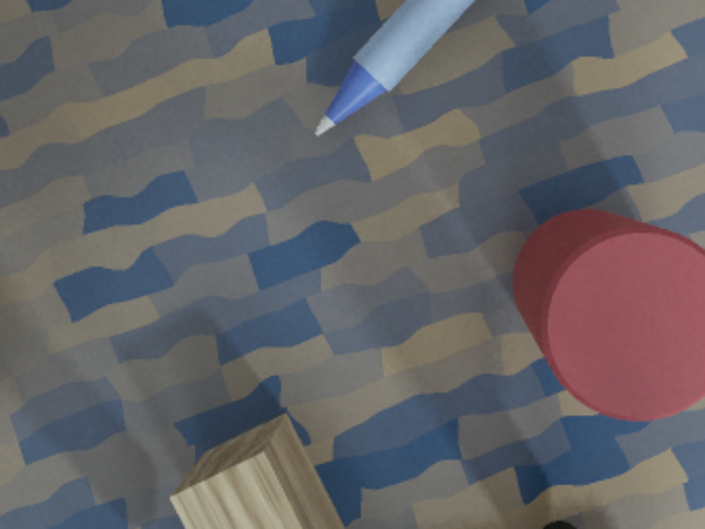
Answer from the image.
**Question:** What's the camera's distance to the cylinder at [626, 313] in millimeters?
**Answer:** 126

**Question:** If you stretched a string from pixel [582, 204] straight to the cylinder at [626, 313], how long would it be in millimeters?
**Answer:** 50

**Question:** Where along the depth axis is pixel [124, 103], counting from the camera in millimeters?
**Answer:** 178

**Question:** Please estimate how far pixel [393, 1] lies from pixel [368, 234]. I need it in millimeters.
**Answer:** 58

